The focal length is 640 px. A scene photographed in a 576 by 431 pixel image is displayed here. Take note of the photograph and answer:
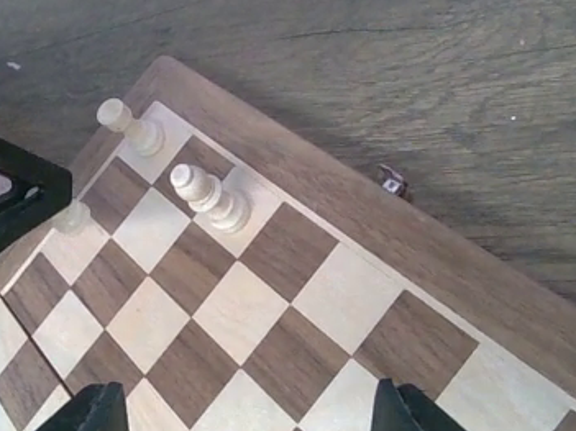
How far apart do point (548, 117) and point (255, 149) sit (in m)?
0.117

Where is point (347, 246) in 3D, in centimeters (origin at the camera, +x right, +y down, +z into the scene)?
(2.1, 1.1, 24.0)

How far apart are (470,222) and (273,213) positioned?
7.6 cm

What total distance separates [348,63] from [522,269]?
124mm

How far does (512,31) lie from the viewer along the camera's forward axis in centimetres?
27.3

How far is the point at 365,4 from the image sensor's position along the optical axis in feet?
1.017

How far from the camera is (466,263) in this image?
22.0 cm

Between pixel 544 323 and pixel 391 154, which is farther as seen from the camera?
pixel 391 154

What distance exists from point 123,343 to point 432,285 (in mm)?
127

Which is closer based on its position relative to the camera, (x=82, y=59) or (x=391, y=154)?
(x=391, y=154)

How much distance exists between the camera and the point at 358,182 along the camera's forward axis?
0.812ft

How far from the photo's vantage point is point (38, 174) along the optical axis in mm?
238

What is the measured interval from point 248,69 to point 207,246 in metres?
0.107

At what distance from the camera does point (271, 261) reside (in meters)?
0.250

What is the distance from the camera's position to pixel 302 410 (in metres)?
0.224

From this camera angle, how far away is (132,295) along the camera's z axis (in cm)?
27.1

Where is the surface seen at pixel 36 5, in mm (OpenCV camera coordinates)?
(-174, -145, 425)

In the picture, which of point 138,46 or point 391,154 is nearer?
point 391,154

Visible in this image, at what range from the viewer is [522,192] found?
24.7 cm

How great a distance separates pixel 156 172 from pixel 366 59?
0.110 m

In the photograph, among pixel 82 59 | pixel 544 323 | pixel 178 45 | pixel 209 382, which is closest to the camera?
pixel 544 323

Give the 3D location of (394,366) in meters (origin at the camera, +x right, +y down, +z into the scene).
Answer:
(0.035, 0.050, 0.217)

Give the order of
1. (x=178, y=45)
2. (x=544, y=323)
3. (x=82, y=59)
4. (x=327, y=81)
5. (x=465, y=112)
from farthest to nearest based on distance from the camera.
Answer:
1. (x=82, y=59)
2. (x=178, y=45)
3. (x=327, y=81)
4. (x=465, y=112)
5. (x=544, y=323)
